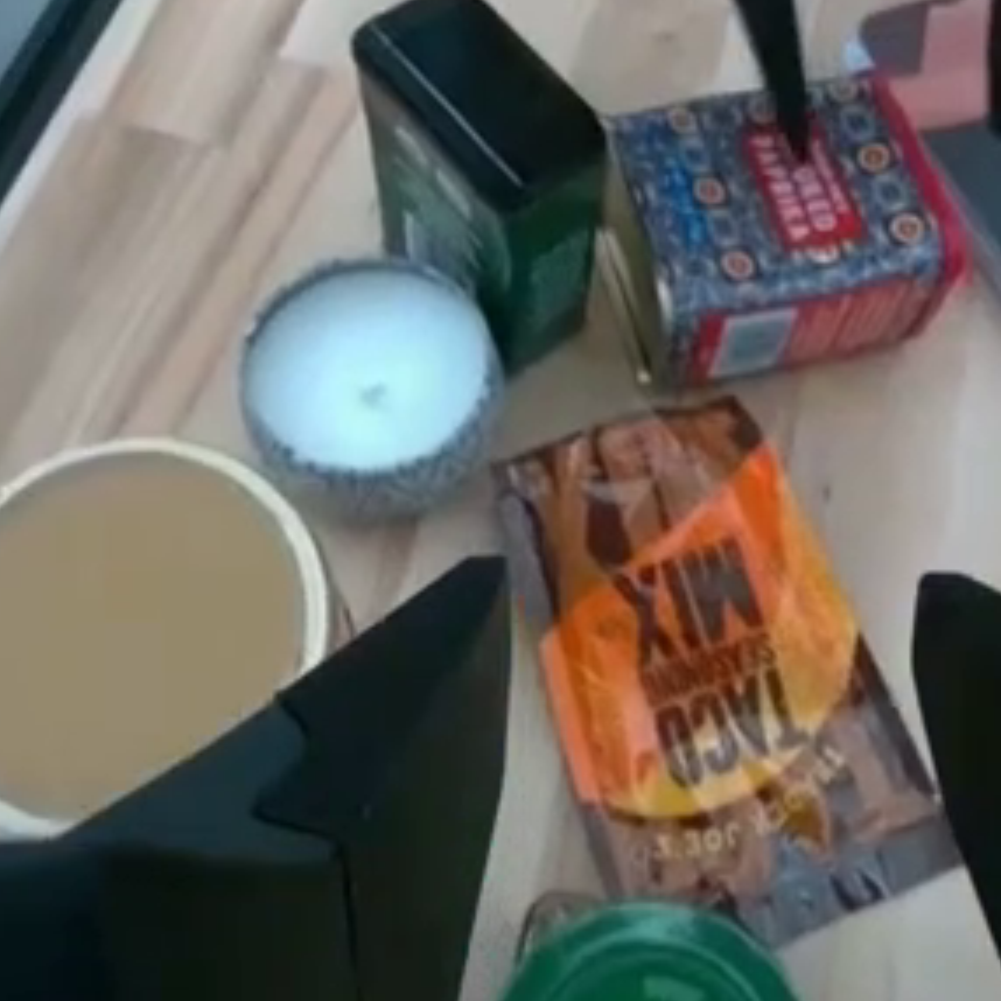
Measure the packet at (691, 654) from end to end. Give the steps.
Actual size ≈ 12.2 cm
Edge pixels: (594, 428), (809, 929)
Apparent size = sqrt((809 - 594)^2 + (929 - 428)^2) = 545 px
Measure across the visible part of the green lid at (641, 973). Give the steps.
Actual size ≈ 3.5 cm
Edge pixels: (516, 973), (778, 973)
Apparent size = 778 - 516 = 262 px
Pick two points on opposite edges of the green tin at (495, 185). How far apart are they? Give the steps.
Actual size ≈ 7.5 cm
Edge pixels: (354, 44), (589, 279)
Apparent size = sqrt((589 - 354)^2 + (279 - 44)^2) = 332 px
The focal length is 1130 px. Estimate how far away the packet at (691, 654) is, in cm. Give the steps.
Distance from the camera = focal length * actual size / apparent size = 1130 * 12.2 / 545 = 25.3 cm
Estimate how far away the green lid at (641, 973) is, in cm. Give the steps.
Distance from the camera = focal length * actual size / apparent size = 1130 * 3.5 / 262 = 15.1 cm
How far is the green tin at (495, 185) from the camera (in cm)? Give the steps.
Distance from the camera = focal length * actual size / apparent size = 1130 * 7.5 / 332 = 25.5 cm
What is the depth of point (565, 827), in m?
0.26
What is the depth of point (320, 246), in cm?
31.5
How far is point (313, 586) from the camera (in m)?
0.16
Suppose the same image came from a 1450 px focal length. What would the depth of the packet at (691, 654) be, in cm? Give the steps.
Distance from the camera = focal length * actual size / apparent size = 1450 * 12.2 / 545 = 32.5 cm
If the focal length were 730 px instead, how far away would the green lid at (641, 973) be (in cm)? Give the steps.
Distance from the camera = focal length * actual size / apparent size = 730 * 3.5 / 262 = 9.8 cm
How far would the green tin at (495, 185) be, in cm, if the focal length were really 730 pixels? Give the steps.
Distance from the camera = focal length * actual size / apparent size = 730 * 7.5 / 332 = 16.5 cm
